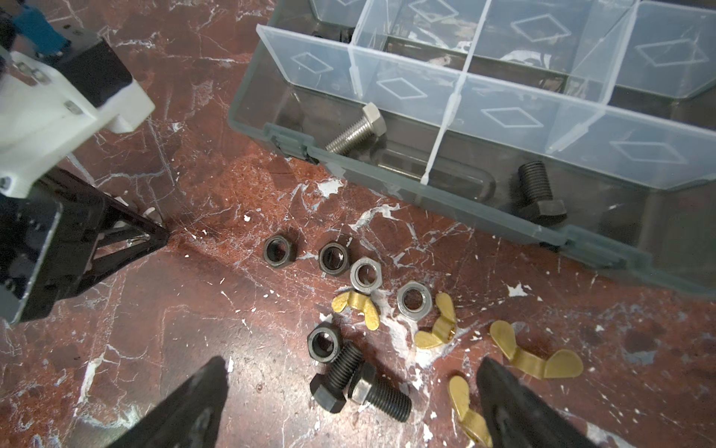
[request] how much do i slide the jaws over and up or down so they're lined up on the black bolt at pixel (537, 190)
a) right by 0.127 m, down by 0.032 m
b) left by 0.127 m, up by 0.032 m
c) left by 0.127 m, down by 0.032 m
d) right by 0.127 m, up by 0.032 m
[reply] d
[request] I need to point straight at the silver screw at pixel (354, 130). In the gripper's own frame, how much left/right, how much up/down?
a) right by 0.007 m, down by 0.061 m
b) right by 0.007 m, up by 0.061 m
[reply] b
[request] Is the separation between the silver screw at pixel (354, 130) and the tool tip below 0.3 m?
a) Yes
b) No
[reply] a
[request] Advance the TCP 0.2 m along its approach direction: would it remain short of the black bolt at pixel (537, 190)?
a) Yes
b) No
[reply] b
